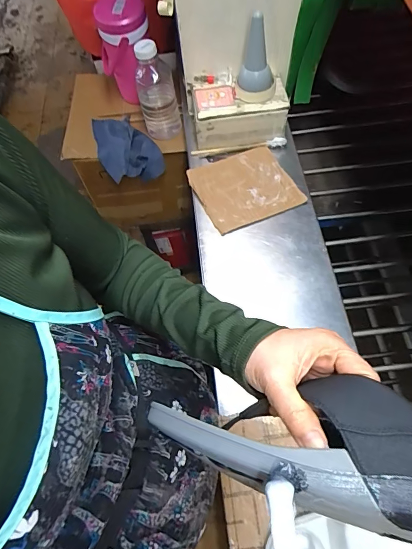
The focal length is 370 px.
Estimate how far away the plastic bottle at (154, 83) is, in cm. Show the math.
Opposite edges: (145, 39), (166, 139)
True size ~ 25.1 cm
Size in pixels = sqrt((166 - 145)**2 + (139 - 39)**2) = 102 px
Distance = focal length * true size / size in pixels = 370 * 25.1 / 102 = 91.0 cm
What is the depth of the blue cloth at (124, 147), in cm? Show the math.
Opposite edges: (97, 157), (163, 157)
True size ~ 17.4 cm
Size in pixels = 163 - 97 = 66 px
Distance = focal length * true size / size in pixels = 370 * 17.4 / 66 = 97.5 cm
